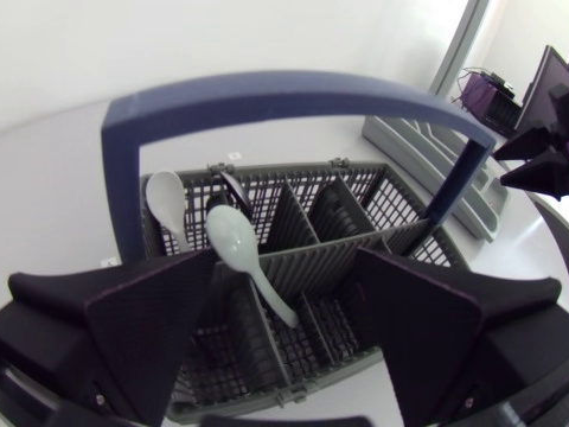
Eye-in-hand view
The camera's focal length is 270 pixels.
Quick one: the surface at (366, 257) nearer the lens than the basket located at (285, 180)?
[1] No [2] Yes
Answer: 2
